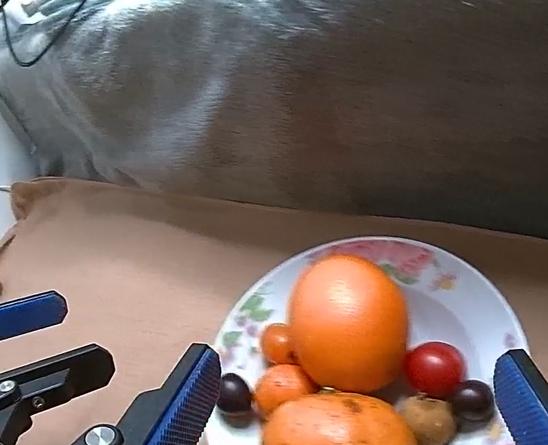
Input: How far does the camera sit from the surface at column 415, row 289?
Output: 9.1 inches
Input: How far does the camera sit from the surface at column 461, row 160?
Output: 8.0 inches
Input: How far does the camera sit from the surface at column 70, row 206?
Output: 18.4 inches
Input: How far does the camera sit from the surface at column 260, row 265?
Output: 12.2 inches
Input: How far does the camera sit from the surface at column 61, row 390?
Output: 5.4 inches
